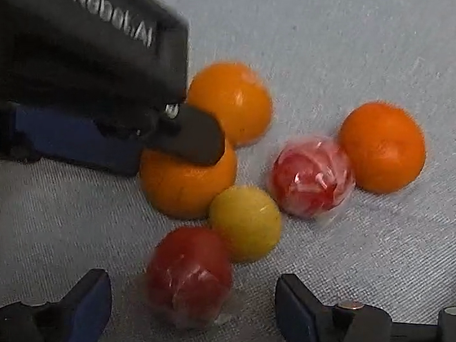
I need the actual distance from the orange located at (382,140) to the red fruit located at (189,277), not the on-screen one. About 3.6 inches.
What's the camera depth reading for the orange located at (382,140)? Roughly 7.0 inches.
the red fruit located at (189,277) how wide Probably around 1.1 inches.
